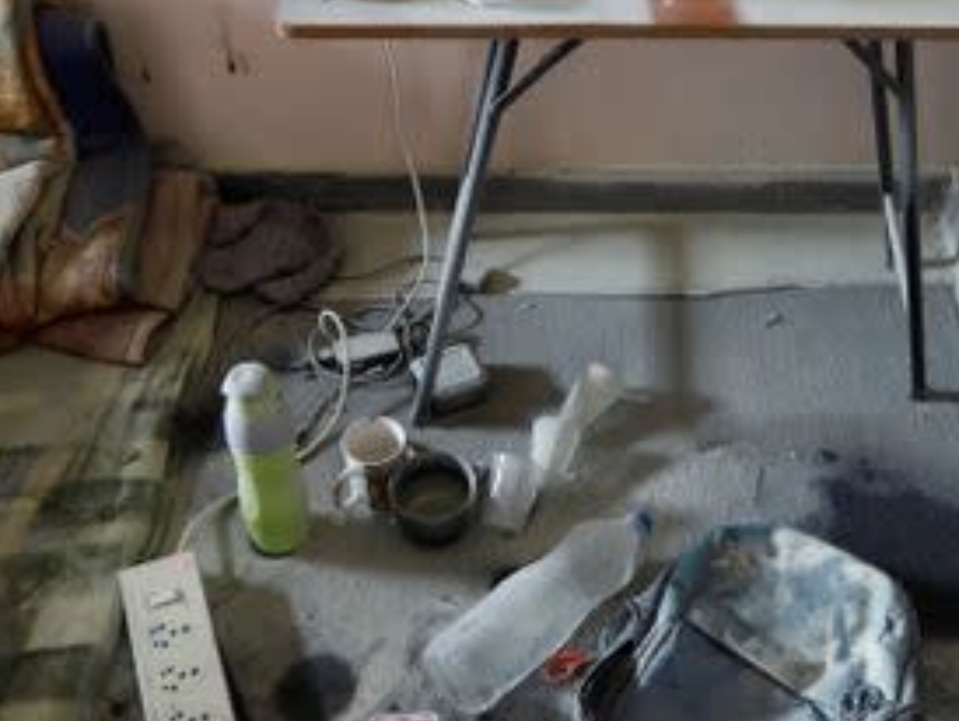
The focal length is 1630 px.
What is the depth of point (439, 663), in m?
1.657
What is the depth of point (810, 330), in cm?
207.1
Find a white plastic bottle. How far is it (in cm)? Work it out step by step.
Position in the image: (533, 614)
Endpoints: (439, 687), (649, 519)
Size in the image = √((649 − 439)² + (687 − 519)²) = 269 px
True size ≈ 28.0 cm
Distance from the camera = focal length × true size ÷ size in the image = 1630 × 28.0 ÷ 269 = 169.7 cm
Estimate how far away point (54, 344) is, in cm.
198.6
